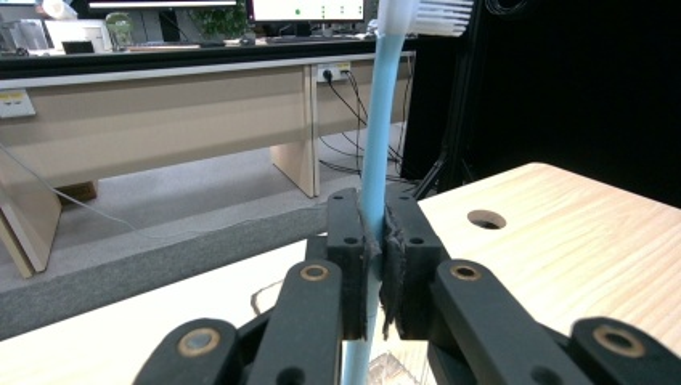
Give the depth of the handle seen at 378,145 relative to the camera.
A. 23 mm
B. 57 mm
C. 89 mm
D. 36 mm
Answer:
C.
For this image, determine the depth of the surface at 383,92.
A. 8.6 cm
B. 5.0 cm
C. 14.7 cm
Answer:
A.
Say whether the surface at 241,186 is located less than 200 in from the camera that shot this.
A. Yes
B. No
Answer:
A.
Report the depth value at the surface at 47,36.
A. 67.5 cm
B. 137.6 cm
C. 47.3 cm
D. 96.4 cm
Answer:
B.
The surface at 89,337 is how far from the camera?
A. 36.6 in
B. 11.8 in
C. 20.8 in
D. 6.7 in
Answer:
B.
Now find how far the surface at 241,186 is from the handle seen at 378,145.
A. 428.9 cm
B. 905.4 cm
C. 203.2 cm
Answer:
C.
